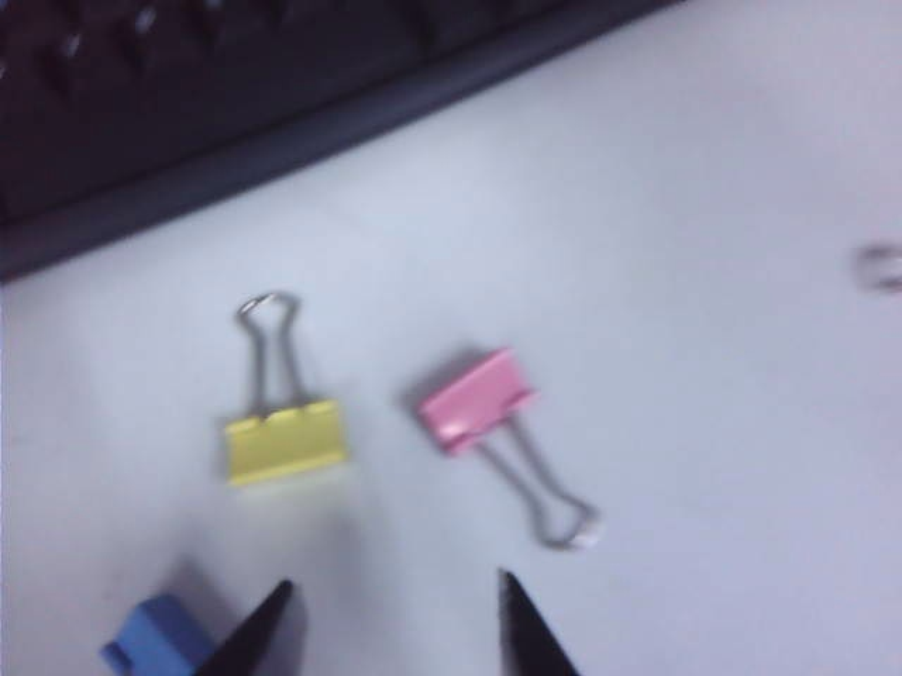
how wide the pink clip near <489, 393> is (centimetres)? Answer: 1.4 cm
What is the true length of the pink clip near <489, 393>, not its size in pixels (centimetres)? Answer: 2.6 cm
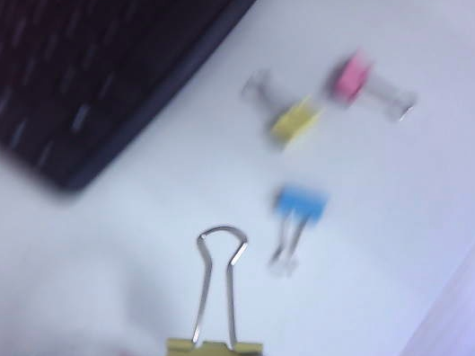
how wide the yellow clip near <302, 115> is (centimetres)? Answer: 1.6 cm
What is the true length of the yellow clip near <302, 115>, not its size in pixels (centimetres)? Answer: 2.9 cm
